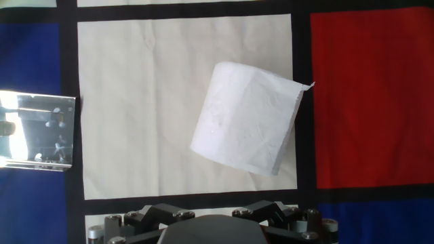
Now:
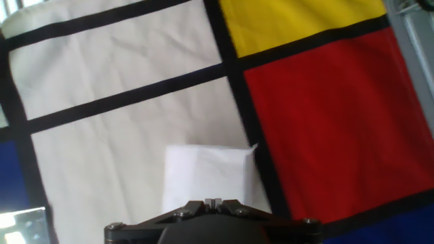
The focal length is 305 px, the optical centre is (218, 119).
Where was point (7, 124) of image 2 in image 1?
[55, 5]
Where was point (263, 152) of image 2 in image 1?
[306, 102]
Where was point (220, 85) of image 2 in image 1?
[281, 21]
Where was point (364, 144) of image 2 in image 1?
[412, 121]
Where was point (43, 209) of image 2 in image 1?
[74, 99]
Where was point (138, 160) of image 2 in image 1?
[179, 77]
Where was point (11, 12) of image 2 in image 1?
out of view
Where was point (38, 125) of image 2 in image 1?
[87, 14]
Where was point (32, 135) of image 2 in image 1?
[78, 23]
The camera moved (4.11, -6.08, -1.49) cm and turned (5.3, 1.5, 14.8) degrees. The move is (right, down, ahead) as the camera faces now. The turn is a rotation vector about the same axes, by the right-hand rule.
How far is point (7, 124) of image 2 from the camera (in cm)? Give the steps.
Match in image 1: (55, 5)
Lens distortion: small
With the camera's turn undone = (55, 5) rotated by (-5.3, -1.5, -14.8) degrees = (29, 80)
Parallax in y = 80 - 124 = -44 px
Pixels from centre = 80 - 119 = -39 px
Depth = (focal length × move down - pixels from centre × move ahead) / parallax = (305 × (-6.08) - (-39) × (-1.49)) / (-44) = (-1854.4 - 58.11) / (-44) = -1912.51 / (-44) = 43.5 cm
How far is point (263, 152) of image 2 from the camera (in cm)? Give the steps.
Match in image 1: (306, 102)
Lens distortion: small
With the camera's turn undone = (306, 102) rotated by (-5.3, -1.5, -14.8) degrees = (294, 109)
Parallax in y = 109 - 152 = -43 px
Pixels from centre = 109 - 119 = -10 px
Depth = (focal length × move down - pixels from centre × move ahead) / parallax = (305 × (-6.08) - (-10) × (-1.49)) / (-43) = (-1854.4 - 14.9) / (-43) = -1869.3 / (-43) = 43.5 cm
